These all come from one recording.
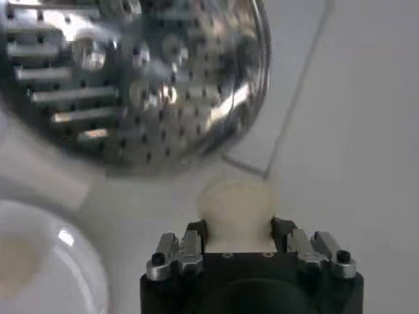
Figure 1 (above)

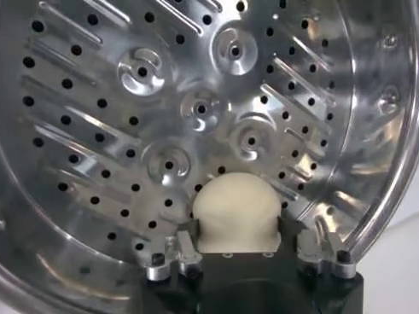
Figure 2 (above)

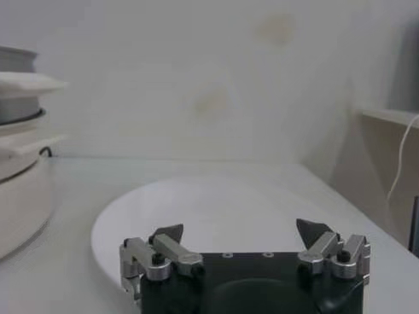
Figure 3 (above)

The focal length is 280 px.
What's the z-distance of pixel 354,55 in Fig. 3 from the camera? The range from the camera to pixel 354,55 in Fig. 3 is 0.694 metres.
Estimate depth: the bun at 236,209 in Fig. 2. The bun at 236,209 in Fig. 2 appears at a camera distance of 0.225 metres.
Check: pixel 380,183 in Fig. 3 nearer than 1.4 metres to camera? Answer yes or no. yes
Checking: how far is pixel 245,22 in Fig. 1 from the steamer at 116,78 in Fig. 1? Measured in 3D, the distance from pixel 245,22 in Fig. 1 to the steamer at 116,78 in Fig. 1 is 0.168 metres.
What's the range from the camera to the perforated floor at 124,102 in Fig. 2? The distance between the camera and the perforated floor at 124,102 in Fig. 2 comes out to 0.209 metres.
